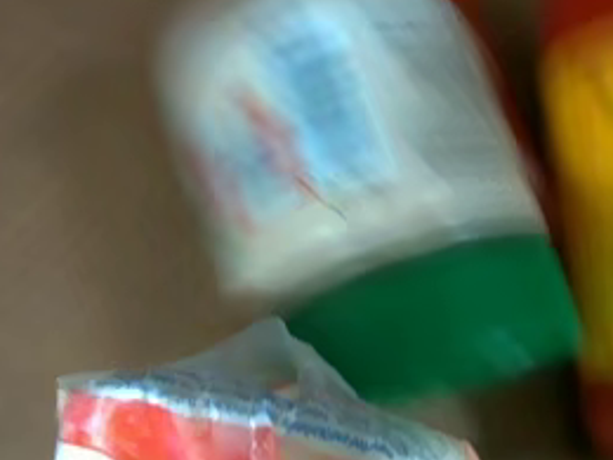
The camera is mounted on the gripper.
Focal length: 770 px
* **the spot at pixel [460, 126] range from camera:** 17 centimeters.
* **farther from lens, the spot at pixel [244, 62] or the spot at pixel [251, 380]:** The spot at pixel [244, 62].
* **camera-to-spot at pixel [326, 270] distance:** 16 centimeters.
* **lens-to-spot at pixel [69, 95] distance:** 22 centimeters.
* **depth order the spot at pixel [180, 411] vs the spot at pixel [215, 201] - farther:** The spot at pixel [215, 201].
